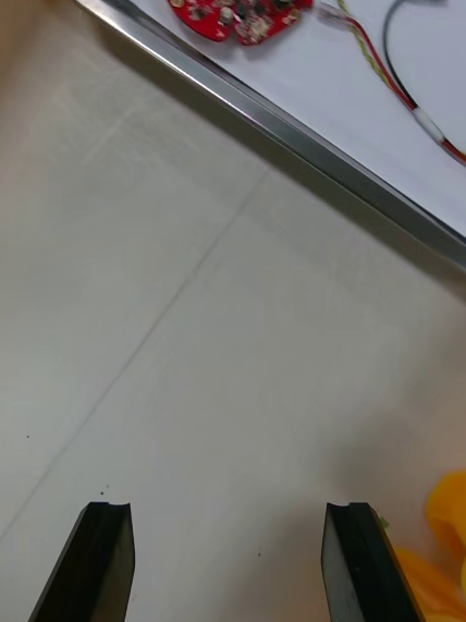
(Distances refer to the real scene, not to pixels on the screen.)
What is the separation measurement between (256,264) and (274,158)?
6.5 centimetres

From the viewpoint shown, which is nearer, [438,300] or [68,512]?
[438,300]

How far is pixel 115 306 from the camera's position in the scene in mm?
269

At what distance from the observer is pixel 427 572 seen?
263 millimetres

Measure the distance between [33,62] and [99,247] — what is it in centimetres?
12.2

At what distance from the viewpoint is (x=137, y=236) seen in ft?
0.871

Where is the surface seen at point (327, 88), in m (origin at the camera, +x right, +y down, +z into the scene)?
(0.056, -0.133, 0.254)

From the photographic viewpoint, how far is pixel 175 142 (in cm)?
26.1

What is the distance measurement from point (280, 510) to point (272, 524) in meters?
0.011

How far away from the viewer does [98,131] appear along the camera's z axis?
0.263m

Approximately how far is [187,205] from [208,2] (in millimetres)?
113

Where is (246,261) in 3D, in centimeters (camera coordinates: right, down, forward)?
(0.8, -3.0, 26.4)

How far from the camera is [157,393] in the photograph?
0.892 ft

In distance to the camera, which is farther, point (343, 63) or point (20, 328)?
point (20, 328)

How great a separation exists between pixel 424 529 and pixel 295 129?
0.852 feet

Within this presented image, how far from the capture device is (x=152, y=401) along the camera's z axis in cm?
27.2

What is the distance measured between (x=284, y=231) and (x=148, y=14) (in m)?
0.156

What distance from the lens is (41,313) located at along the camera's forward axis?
27.2 centimetres

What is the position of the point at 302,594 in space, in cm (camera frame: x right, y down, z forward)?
(4.5, 18.3, 27.6)

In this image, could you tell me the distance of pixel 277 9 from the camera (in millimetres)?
242

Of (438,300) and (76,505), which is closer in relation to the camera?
(438,300)
